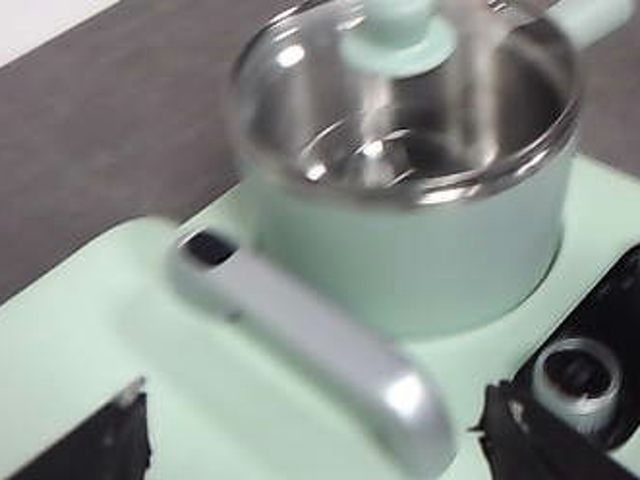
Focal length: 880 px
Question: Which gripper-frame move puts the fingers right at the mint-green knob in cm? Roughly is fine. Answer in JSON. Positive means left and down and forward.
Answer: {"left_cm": -4, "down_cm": -1, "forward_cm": 26}

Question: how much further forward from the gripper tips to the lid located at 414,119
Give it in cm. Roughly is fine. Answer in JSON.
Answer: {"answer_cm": 33}

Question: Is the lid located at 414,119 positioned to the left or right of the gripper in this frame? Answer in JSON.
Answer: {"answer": "right"}

